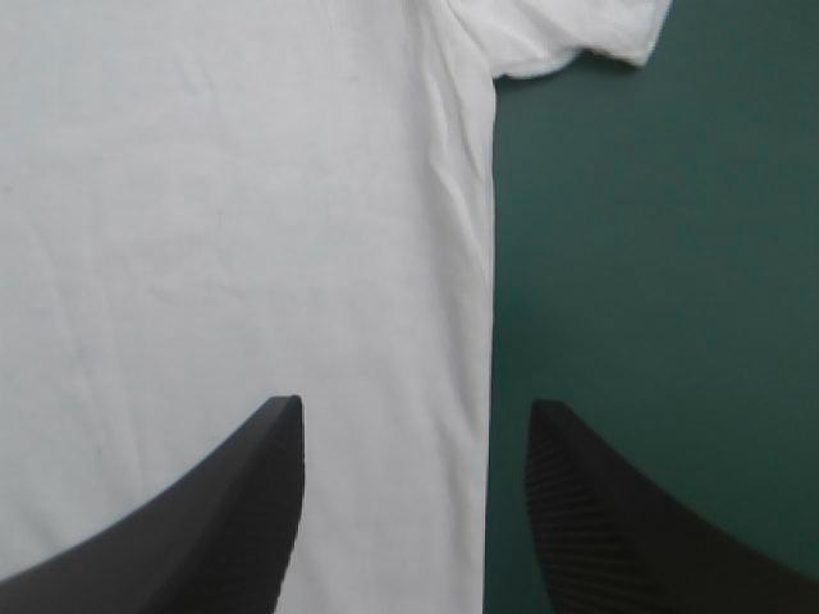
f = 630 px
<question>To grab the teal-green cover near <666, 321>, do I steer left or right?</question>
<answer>The teal-green cover near <666, 321>? right.</answer>
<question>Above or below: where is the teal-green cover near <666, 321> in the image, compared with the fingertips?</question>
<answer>In the image, the teal-green cover near <666, 321> is above the fingertips.</answer>
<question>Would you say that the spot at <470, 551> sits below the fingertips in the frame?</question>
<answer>Yes.</answer>
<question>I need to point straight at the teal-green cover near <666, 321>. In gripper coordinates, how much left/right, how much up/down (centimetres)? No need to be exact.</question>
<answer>You'd move 10 cm right and 3 cm down.</answer>
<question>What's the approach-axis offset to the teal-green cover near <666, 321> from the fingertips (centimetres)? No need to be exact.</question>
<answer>Around 12 cm forward.</answer>
